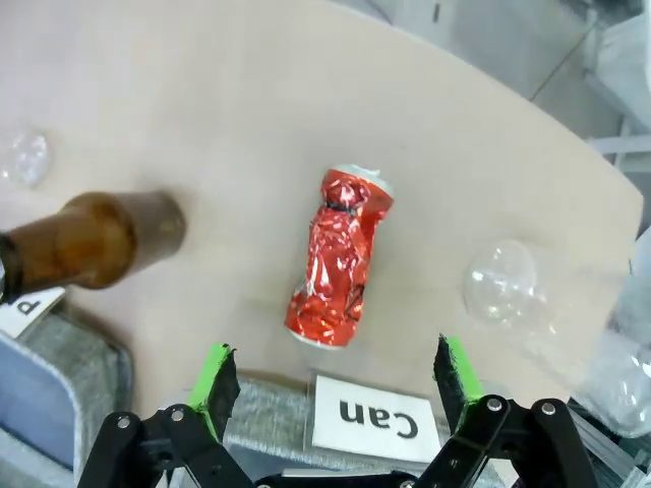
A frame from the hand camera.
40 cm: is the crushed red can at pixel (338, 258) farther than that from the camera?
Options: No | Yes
No
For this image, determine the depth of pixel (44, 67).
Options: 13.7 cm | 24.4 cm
24.4 cm
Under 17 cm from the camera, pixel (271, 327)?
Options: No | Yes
No
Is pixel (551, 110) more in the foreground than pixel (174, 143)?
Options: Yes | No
No
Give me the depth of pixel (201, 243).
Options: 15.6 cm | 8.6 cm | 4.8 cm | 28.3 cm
28.3 cm
